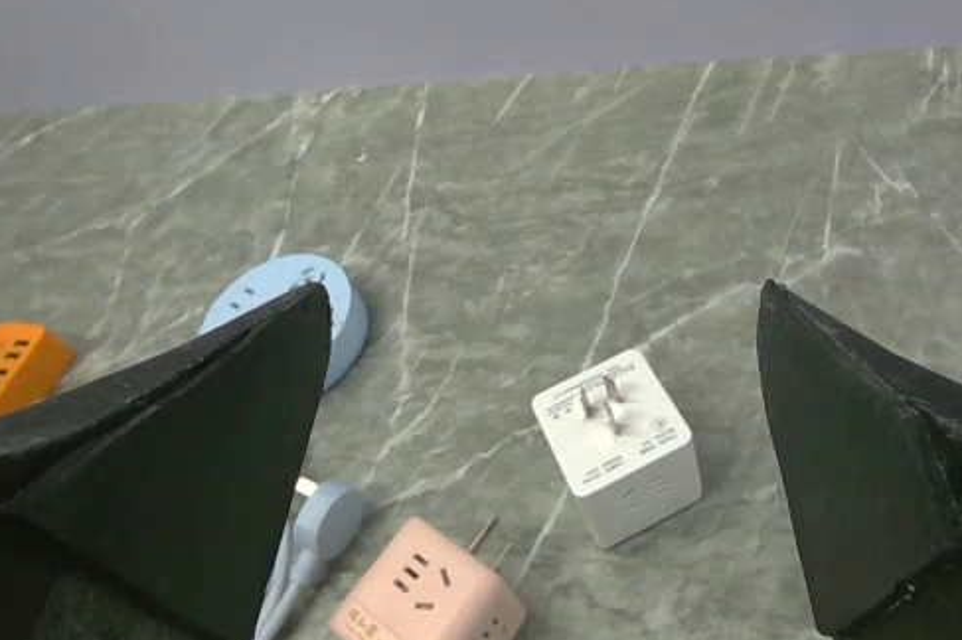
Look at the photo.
I'm about to grab the white plug located at (615,429). How wide is it?
1) 5.9 cm
2) 10.6 cm

1

How far away does the white plug located at (615,429) sit from the point where this was shot?
1) 35.6 cm
2) 19.5 cm

1

